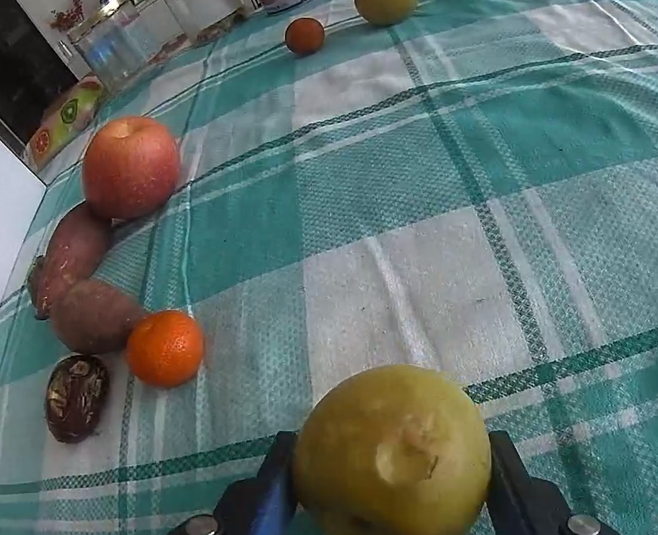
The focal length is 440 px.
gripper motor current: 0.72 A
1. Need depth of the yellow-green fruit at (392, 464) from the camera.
~3.3 inches
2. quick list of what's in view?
apple, small orange citrus, yellow-green fruits, brownish-red tubers, dark wrinkled fruit, clear jar, checked tablecloth
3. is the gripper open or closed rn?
partly open, around a round fruit
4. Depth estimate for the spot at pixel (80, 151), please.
~17.8 inches
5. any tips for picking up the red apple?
Grip it gently around its sides so it doesn't bruise or roll away.
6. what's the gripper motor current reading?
0.72 A
